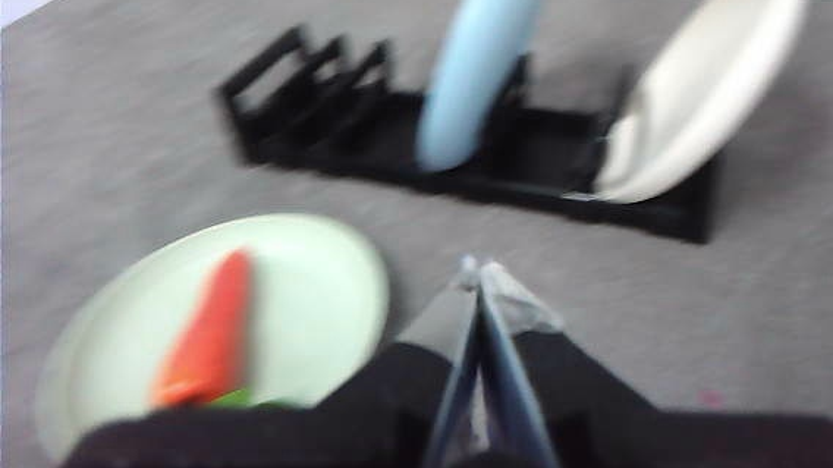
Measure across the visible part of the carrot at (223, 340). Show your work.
True size ≈ 3.7 cm
Endpoints: (189, 321), (243, 351)
Size in the image = √((243 - 189)² + (351 - 321)²) = 62 px
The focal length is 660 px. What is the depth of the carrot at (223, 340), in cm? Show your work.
Depth = focal length · true size / size in the image = 660 · 3.7 / 62 = 39.4 cm
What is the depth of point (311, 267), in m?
0.473
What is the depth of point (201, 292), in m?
0.468
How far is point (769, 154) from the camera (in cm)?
52.9
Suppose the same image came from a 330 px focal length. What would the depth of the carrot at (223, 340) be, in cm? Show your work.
Depth = focal length · true size / size in the image = 330 · 3.7 / 62 = 19.7 cm
